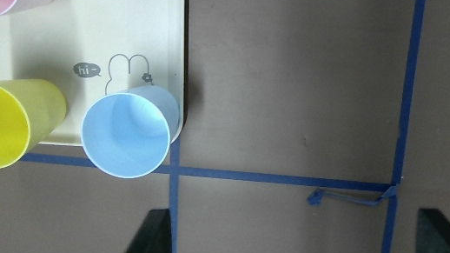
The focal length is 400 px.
In this wrist-cam shot, is the cup at pixel (x=25, y=109) right of the fingers?
Answer: no
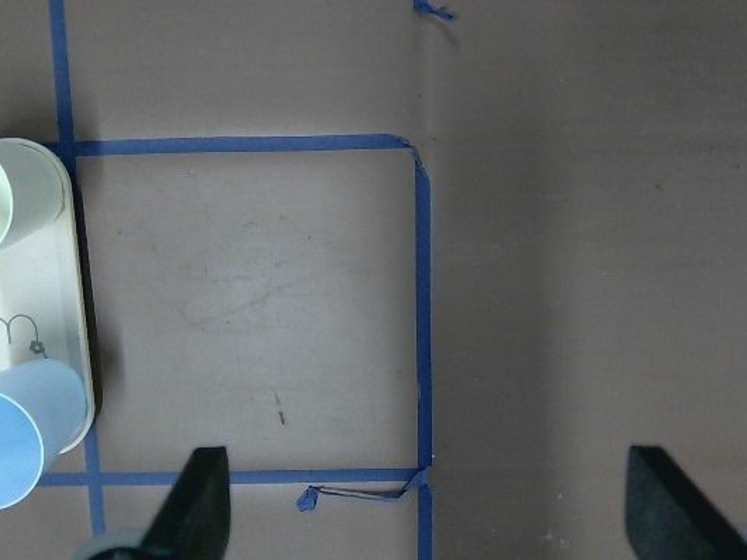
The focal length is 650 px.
In this wrist-cam shot, is the cup at pixel (x=0, y=429) right of the fingers?
Answer: no
